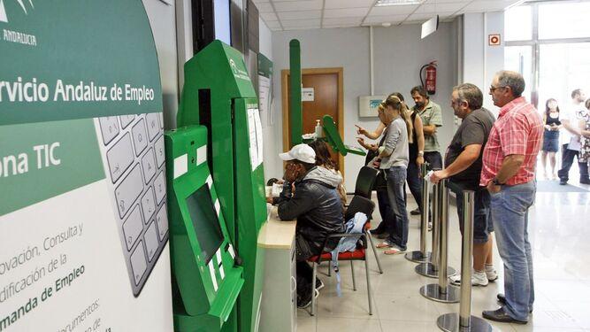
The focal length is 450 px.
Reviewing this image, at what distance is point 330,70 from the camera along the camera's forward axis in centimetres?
718

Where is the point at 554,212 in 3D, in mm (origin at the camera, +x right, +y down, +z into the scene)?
(3391, 602, 5891)

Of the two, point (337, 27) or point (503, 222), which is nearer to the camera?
point (503, 222)

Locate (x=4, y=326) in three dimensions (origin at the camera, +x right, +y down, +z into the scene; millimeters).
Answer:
(-382, 211, 593)

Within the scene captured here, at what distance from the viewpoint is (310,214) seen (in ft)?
9.42

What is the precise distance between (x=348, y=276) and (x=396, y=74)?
4.21 meters

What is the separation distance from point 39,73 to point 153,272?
584mm

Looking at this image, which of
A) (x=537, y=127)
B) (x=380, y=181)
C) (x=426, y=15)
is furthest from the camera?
(x=426, y=15)

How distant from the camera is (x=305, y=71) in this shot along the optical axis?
23.6ft

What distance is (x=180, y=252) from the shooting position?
1.29 meters

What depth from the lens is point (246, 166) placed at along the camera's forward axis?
1777 mm

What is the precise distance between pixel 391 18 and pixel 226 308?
19.3ft

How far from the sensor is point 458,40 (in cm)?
653

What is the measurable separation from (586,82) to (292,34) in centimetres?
499

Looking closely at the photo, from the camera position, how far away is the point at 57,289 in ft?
2.31

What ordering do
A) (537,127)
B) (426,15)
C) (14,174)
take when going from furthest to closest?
1. (426,15)
2. (537,127)
3. (14,174)

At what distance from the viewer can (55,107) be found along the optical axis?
72cm

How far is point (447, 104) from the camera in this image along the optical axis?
6984mm

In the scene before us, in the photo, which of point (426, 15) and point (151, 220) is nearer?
point (151, 220)

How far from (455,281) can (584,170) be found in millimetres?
5492

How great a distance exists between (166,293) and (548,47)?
776cm

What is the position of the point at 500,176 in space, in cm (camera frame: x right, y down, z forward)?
(122, 6, 267)

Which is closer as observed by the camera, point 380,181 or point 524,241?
point 524,241
